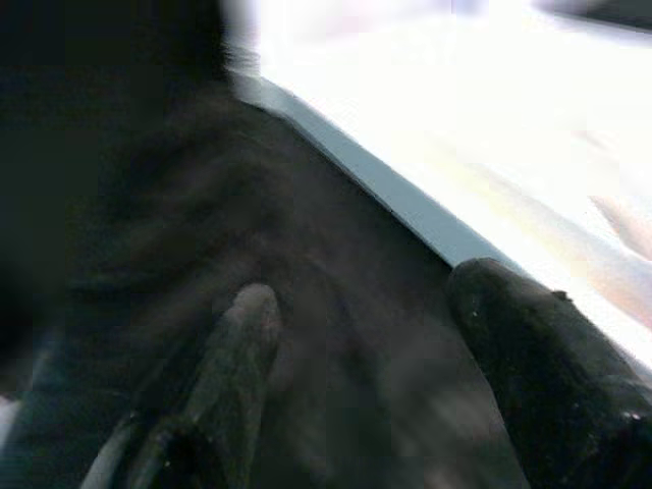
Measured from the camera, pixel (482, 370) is 8.8 centimeters away.
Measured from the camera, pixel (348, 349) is 21.5 centimeters away.
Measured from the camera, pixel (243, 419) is 7.1 centimeters away.
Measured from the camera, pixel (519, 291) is 7.7 centimeters away.
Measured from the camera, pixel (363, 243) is 26.5 centimeters away.
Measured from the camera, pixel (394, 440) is 18.1 centimeters away.
